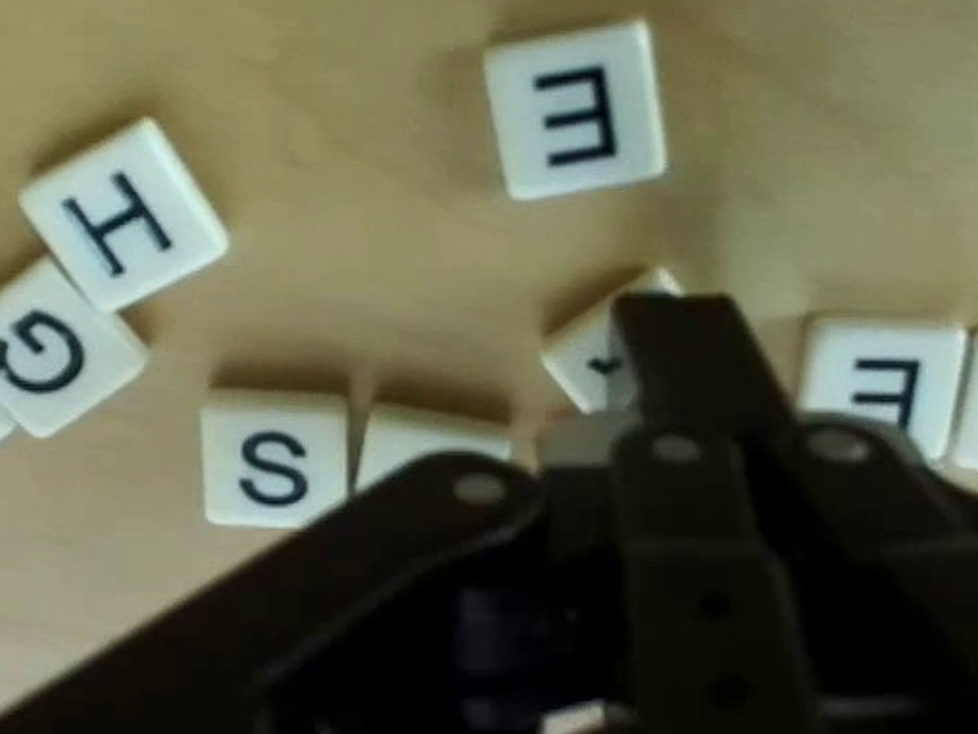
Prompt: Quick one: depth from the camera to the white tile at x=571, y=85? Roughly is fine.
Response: Roughly 16 centimeters.

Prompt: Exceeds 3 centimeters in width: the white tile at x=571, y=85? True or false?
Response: False.

